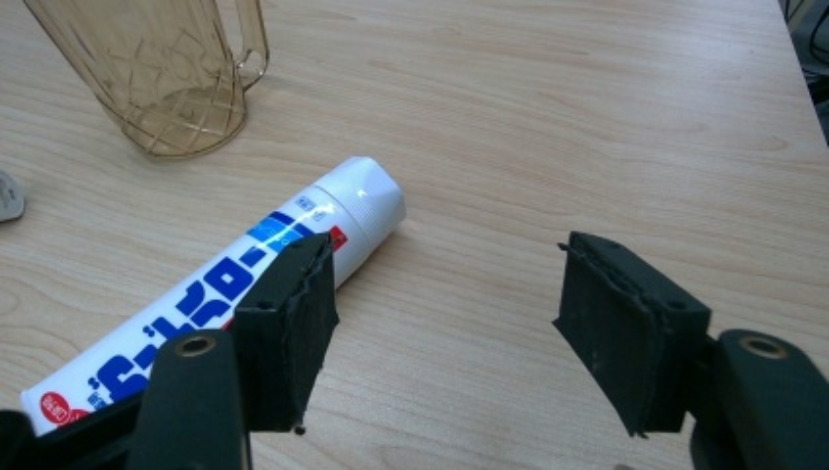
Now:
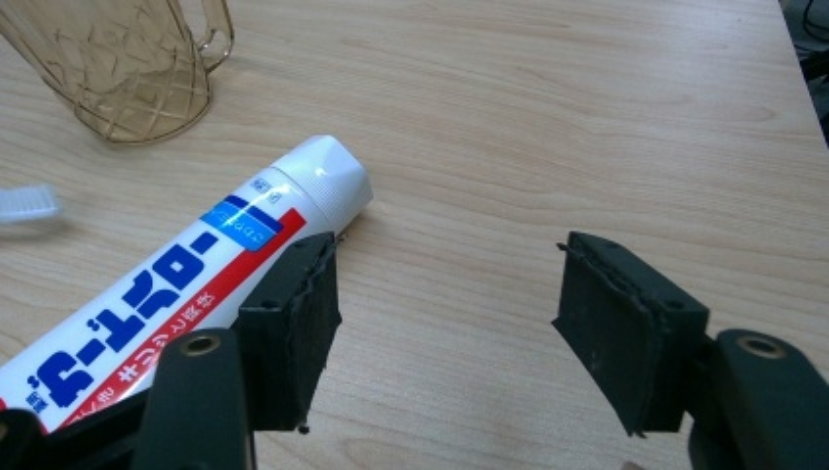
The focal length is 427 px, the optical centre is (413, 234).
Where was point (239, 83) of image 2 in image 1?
[272, 101]
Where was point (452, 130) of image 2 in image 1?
[478, 152]
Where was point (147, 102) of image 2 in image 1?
[186, 118]
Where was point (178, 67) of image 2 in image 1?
[220, 87]
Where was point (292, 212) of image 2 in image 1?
[335, 230]
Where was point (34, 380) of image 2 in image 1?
[94, 382]
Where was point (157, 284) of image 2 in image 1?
[209, 295]
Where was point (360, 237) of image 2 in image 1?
[393, 254]
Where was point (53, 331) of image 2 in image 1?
[110, 336]
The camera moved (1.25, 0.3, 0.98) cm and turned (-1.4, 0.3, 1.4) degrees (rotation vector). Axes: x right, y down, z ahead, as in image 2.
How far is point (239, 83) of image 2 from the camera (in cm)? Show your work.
Same point in image 1: (272, 101)
Lens distortion: small
Corrected for the turn = (272, 101) rotated by (1.4, -0.3, -1.4) degrees = (265, 93)
Parallax in x = 265 - 239 = 26 px
Pixels from centre = 265 - 413 = -148 px
Depth = (focal length * move right - pixels from centre * move ahead) / parallax = (427 * 1.25 - (-148) * 0.98) / 26 = (533.75 - (-145.04)) / 26 = 678.79 / 26 = 26.1 cm
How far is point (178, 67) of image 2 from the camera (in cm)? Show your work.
Same point in image 1: (220, 87)
Lens distortion: small
Corrected for the turn = (220, 87) rotated by (1.4, -0.3, -1.4) degrees = (212, 80)
Parallax in x = 212 - 178 = 34 px
Pixels from centre = 212 - 413 = -201 px
Depth = (focal length * move right - pixels from centre * move ahead) / parallax = (427 * 1.25 - (-201) * 0.98) / 34 = (533.75 - (-196.98)) / 34 = 730.73 / 34 = 21.5 cm
